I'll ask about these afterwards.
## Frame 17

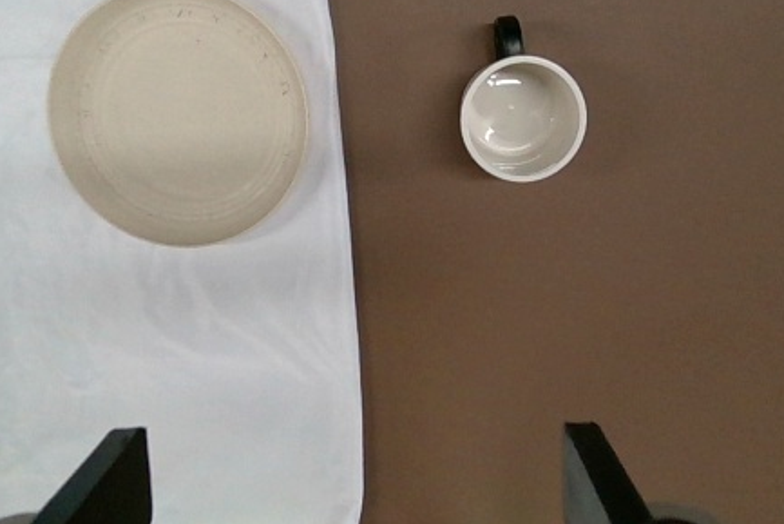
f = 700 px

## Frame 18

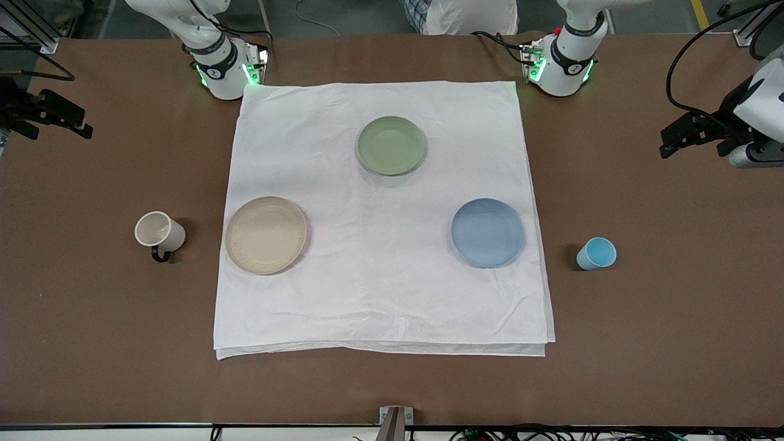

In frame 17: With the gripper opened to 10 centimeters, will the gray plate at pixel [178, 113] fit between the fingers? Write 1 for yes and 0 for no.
0
